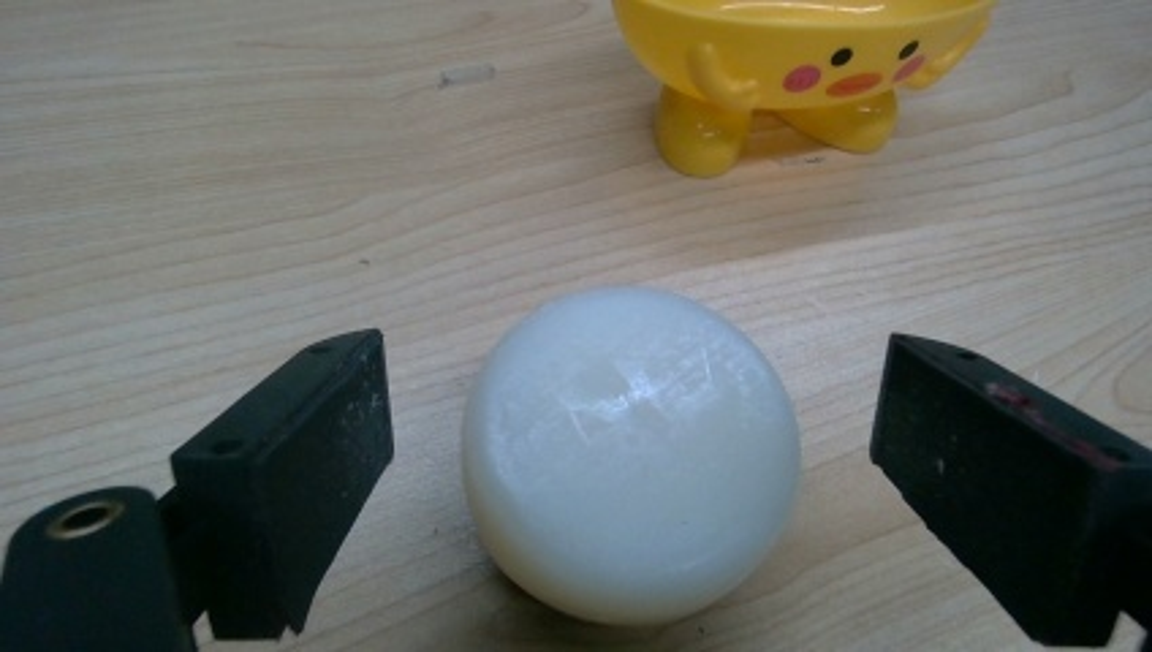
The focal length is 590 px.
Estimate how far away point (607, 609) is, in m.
0.10
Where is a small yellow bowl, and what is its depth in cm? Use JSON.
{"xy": [811, 61], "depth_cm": 15.7}
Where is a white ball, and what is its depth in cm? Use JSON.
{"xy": [634, 433], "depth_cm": 10.6}
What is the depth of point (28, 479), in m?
0.13
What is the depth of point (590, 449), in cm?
10.4
